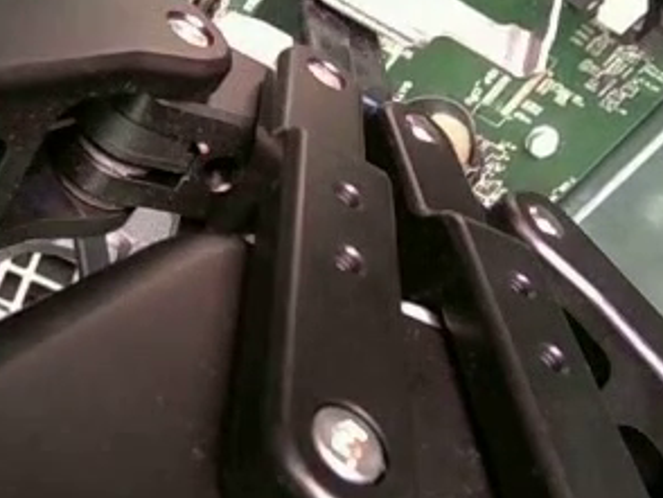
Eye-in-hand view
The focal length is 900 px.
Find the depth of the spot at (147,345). 7.6cm.
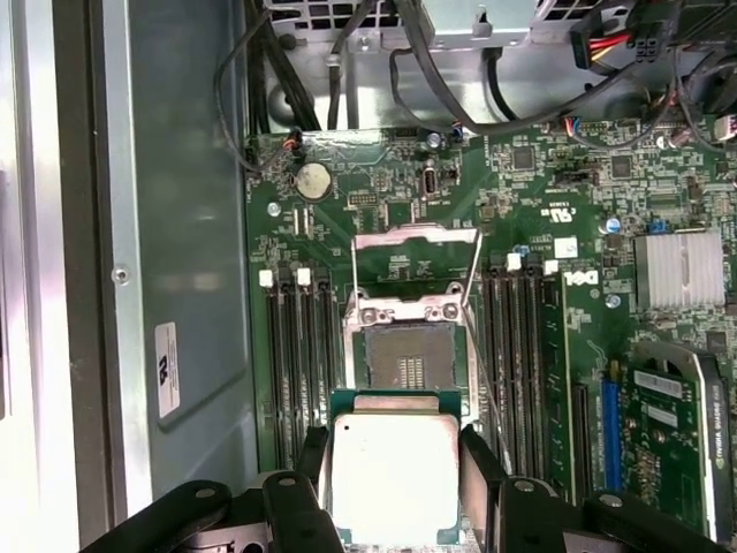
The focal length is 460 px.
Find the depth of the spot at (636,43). 18.2cm.
